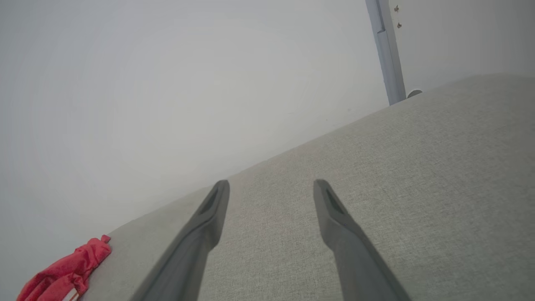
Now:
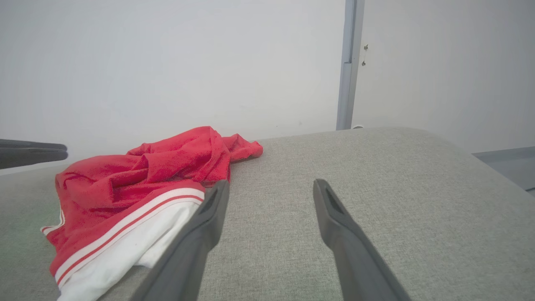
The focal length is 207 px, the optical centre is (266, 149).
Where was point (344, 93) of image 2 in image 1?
[387, 62]
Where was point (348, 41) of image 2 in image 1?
[374, 11]
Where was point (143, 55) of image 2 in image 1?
[197, 100]
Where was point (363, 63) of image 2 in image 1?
[399, 25]
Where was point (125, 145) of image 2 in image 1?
[205, 176]
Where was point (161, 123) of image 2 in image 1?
[226, 149]
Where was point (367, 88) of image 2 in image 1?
[411, 48]
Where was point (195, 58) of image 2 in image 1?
[236, 87]
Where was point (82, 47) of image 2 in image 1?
[152, 110]
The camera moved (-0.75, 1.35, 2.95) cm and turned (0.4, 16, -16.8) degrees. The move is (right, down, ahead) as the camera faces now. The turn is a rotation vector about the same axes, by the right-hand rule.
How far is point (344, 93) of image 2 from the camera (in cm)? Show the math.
In image 1: (387, 62)
Lens distortion: small
With the camera's turn undone = (387, 62) rotated by (-0.4, -16, 16.8) degrees = (336, 100)
Disparity in x = 336 - 344 = -8 px, too small to triangulate
Depth by eye ~ 54.0 cm
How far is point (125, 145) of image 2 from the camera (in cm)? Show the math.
In image 1: (205, 176)
Lens distortion: small
With the camera's turn undone = (205, 176) rotated by (-0.4, -16, 16.8) degrees = (129, 151)
Disparity in y = 151 - 145 = 6 px, too small to triangulate
Depth by eye ~ 52.2 cm
